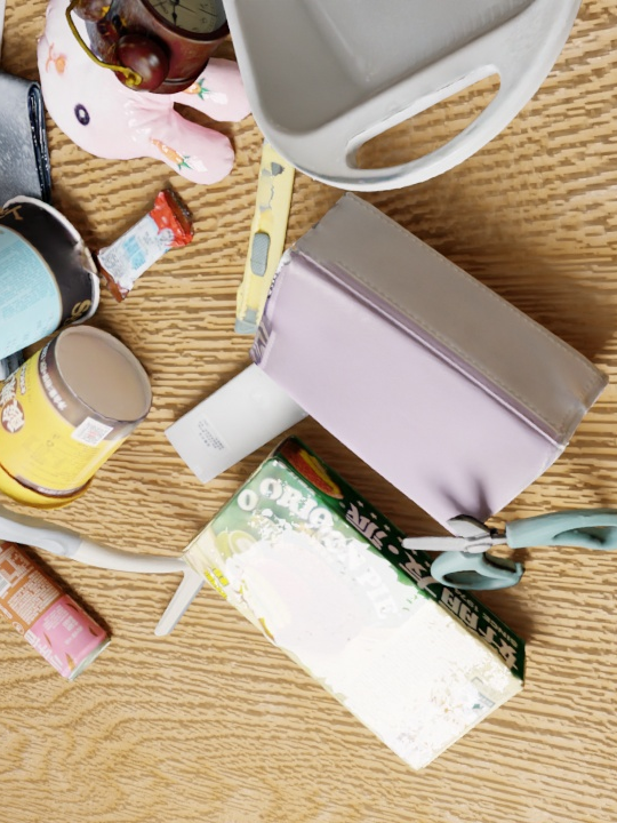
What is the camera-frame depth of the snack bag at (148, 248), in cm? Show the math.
Edges: (103, 277), (186, 206)
Actual size across the line of sight ≈ 8.1 cm
Size in pixels = √((186 - 103)² + (277 - 206)²) = 109 px
Focal length ≈ 1050 px
Depth = focal length · actual size / size in pixels = 1050 · 8.1 / 109 = 78.0 cm
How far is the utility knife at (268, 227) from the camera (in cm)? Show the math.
Edges: (280, 155), (249, 335)
Actual size across the line of sight ≈ 12.8 cm
Size in pixels = √((280 - 249)² + (335 - 155)²) = 183 px
Depth = focal length · actual size / size in pixels = 1050 · 12.8 / 183 = 73.4 cm
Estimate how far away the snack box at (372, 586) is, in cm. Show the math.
Edges: (235, 492), (485, 718)
Actual size across the line of sight ≈ 24.7 cm
Size in pixels = √((485 - 235)² + (718 - 492)²) = 337 px
Depth = focal length · actual size / size in pixels = 1050 · 24.7 / 337 = 77.0 cm
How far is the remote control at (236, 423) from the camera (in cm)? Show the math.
Edges: (183, 461), (282, 387)
Actual size across the line of sight ≈ 9.5 cm
Size in pixels = √((282 - 183)² + (461 - 387)²) = 124 px
Depth = focal length · actual size / size in pixels = 1050 · 9.5 / 124 = 80.4 cm
